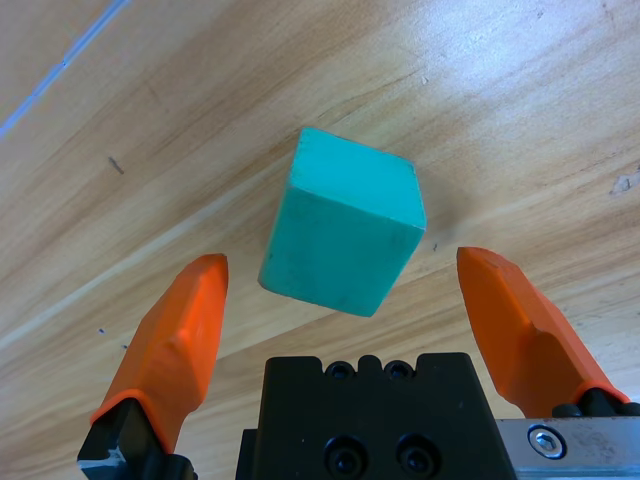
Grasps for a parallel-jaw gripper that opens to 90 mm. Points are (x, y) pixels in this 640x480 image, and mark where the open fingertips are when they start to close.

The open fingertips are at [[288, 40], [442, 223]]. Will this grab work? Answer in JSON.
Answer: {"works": false, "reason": "slips"}

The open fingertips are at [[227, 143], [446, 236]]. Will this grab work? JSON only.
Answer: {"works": true}

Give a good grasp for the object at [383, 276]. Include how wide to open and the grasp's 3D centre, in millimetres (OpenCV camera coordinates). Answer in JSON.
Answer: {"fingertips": [[242, 166], [427, 240]], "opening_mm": 71, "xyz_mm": [7, -13, 139]}

